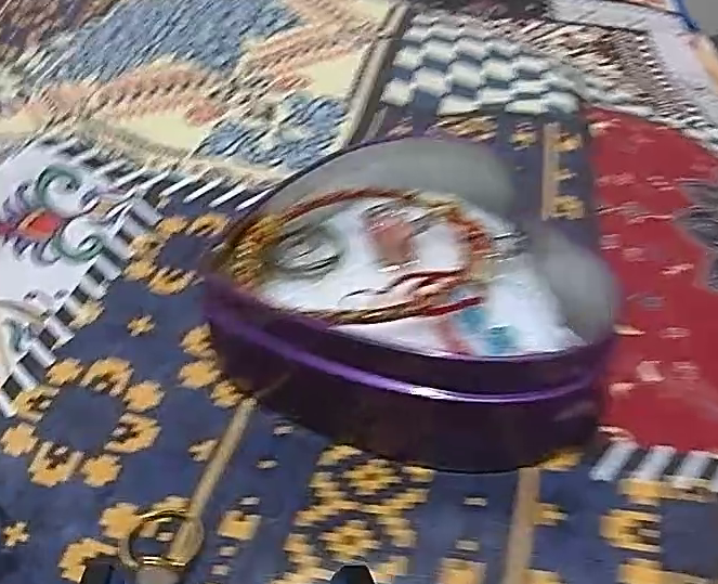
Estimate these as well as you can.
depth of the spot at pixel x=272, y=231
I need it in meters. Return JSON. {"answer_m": 0.180}
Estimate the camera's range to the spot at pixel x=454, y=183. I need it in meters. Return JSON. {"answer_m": 0.200}
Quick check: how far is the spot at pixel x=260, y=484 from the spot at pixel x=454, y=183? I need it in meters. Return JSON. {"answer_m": 0.106}
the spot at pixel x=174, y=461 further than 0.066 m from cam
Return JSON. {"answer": true}
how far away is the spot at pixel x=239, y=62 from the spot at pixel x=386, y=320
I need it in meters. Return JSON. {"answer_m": 0.193}
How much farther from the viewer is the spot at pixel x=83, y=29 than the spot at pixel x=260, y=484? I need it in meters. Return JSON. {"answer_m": 0.203}
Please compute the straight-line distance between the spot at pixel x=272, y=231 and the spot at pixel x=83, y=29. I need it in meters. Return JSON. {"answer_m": 0.258}
